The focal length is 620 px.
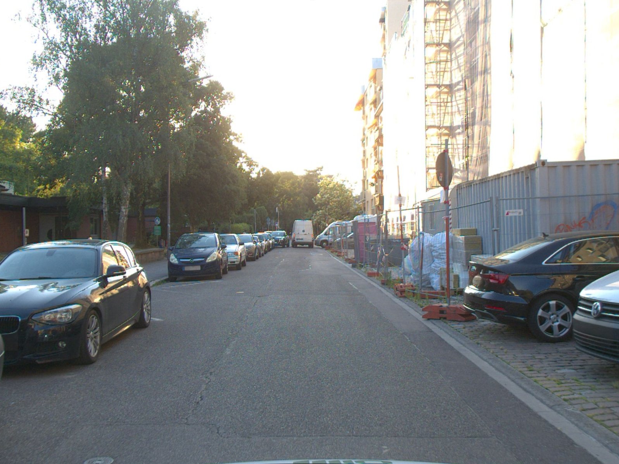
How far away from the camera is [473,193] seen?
15317 mm

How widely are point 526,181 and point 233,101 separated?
3760cm

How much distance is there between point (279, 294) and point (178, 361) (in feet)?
25.7

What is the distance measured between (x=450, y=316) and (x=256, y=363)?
15.0ft

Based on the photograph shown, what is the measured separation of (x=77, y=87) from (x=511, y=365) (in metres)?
23.4

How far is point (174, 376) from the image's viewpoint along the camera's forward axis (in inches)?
266

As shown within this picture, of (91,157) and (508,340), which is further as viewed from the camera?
(91,157)

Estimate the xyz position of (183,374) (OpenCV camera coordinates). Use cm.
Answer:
(-136, 147, 678)

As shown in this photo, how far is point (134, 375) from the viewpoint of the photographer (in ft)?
21.9

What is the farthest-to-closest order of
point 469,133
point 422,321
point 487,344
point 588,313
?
1. point 469,133
2. point 422,321
3. point 487,344
4. point 588,313

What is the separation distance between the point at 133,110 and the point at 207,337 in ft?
70.0

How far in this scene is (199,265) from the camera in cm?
1953

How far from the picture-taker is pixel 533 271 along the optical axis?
8.43 m

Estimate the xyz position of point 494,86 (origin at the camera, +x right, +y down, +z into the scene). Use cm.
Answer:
(722, -542, 2435)

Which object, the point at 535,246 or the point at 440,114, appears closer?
the point at 535,246

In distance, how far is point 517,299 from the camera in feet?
27.9

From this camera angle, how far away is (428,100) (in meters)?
34.6

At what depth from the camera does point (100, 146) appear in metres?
25.4

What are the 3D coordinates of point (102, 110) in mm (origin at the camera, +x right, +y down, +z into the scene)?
(-8910, -4998, 26827)

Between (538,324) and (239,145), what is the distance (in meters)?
66.4

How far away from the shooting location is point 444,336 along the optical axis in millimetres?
9238

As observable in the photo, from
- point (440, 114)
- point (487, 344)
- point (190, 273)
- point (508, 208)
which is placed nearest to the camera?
point (487, 344)
